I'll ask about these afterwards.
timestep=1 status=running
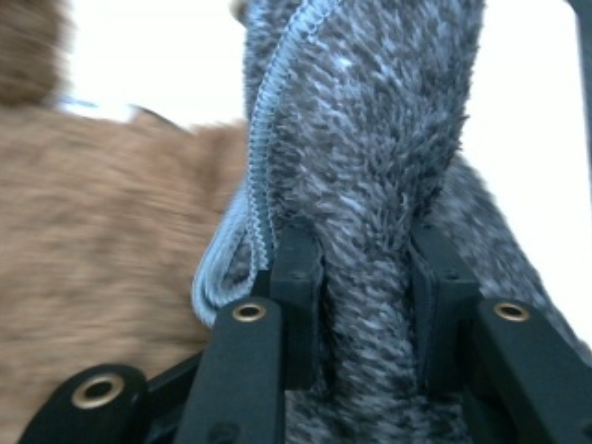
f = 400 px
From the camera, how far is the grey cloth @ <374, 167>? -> About 8.5 centimetres
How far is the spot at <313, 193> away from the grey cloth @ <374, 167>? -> About 1.4 centimetres
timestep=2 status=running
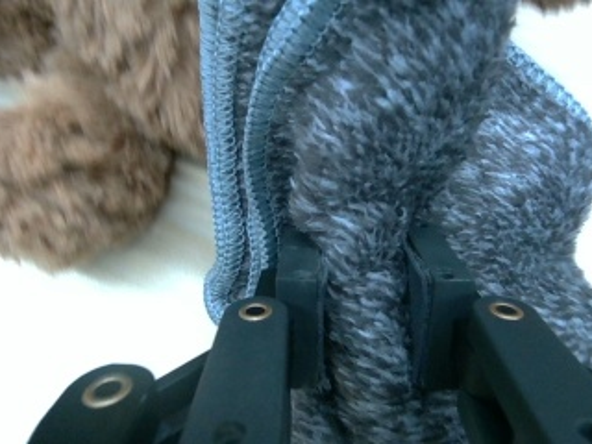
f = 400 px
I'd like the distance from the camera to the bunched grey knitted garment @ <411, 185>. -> About 8.5 centimetres
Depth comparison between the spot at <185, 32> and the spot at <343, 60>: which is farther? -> The spot at <185, 32>
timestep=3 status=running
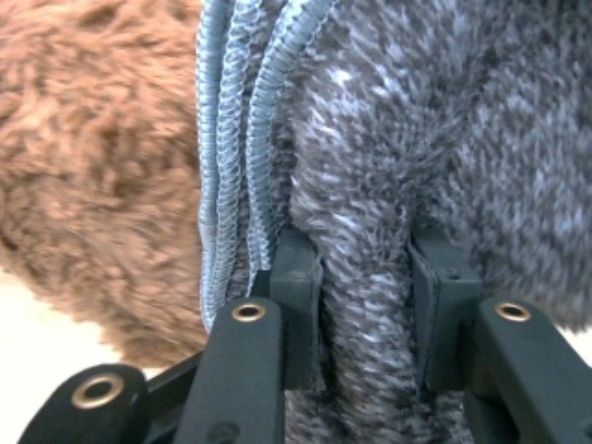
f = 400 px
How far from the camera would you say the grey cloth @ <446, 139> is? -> About 8.4 centimetres
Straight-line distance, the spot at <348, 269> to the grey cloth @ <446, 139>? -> About 3.5 centimetres
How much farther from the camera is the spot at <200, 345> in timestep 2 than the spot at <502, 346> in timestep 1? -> 9.0 centimetres
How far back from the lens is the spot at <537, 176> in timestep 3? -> About 8.5 centimetres
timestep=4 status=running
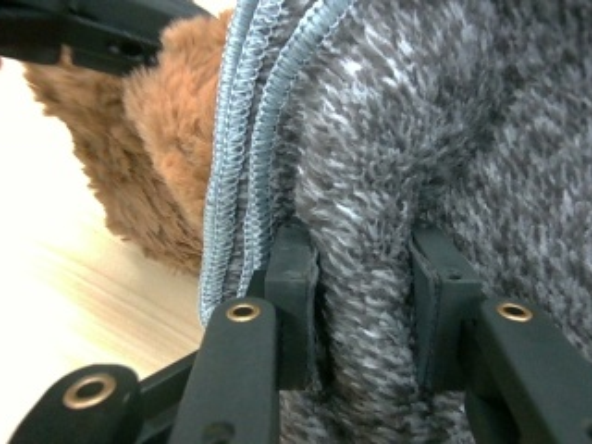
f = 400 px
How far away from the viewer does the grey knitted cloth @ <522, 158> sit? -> About 8.5 centimetres
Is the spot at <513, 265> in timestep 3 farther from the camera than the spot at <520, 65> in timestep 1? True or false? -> False
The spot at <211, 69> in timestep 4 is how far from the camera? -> About 13.6 centimetres
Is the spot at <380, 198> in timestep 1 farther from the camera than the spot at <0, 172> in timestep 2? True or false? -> False
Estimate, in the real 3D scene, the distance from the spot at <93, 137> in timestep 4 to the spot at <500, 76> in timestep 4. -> About 17.1 centimetres
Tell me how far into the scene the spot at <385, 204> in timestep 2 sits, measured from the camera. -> About 8.4 centimetres
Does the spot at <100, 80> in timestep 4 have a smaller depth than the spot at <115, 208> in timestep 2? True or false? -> False
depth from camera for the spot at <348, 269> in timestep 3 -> About 8.1 centimetres
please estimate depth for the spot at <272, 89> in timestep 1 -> About 8.9 centimetres
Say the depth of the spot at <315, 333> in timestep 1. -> About 7.8 centimetres
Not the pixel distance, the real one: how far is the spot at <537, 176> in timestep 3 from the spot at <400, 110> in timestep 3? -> About 3.7 centimetres
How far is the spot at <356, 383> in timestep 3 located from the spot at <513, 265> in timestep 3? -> About 4.5 centimetres
